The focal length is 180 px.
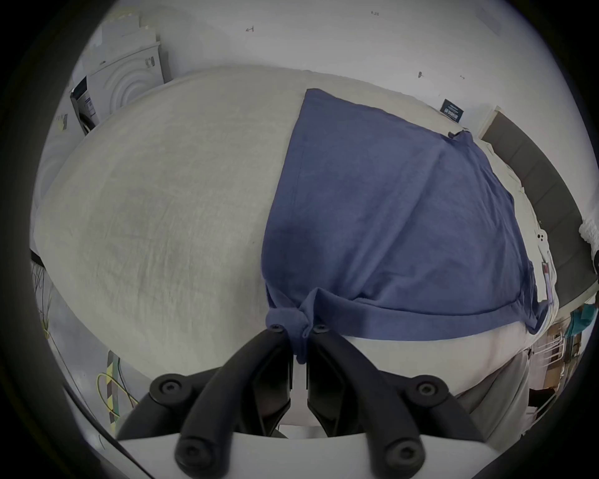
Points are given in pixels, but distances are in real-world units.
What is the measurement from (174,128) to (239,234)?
287 mm

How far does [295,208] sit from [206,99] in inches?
15.68

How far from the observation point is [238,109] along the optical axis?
0.263m

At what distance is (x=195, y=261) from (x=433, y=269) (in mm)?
243

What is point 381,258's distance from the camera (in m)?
0.162

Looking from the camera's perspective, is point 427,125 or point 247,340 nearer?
point 247,340

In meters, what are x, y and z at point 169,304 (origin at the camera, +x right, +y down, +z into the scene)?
(-0.105, 0.052, 0.111)

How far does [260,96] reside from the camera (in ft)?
0.995

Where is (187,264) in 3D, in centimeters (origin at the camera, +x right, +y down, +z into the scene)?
(-9.5, 2.1, 12.9)

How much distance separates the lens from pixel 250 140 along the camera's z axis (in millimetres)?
214

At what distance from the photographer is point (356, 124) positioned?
0.910 ft

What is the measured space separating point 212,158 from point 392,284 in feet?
0.820

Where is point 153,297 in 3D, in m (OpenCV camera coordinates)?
(-0.125, 0.049, 0.110)

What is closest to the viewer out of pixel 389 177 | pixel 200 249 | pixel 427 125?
pixel 200 249

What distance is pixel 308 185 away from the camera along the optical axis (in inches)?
7.73

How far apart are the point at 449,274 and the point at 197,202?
298 mm

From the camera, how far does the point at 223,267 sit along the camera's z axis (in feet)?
0.432

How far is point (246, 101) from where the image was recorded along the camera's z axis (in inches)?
11.24

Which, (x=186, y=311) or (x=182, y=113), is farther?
(x=182, y=113)

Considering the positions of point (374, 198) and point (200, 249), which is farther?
point (374, 198)

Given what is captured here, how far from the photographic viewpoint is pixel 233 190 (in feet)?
0.554

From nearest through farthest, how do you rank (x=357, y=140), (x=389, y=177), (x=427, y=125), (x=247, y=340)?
(x=247, y=340) < (x=389, y=177) < (x=357, y=140) < (x=427, y=125)

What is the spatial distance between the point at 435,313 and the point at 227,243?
8.72 inches
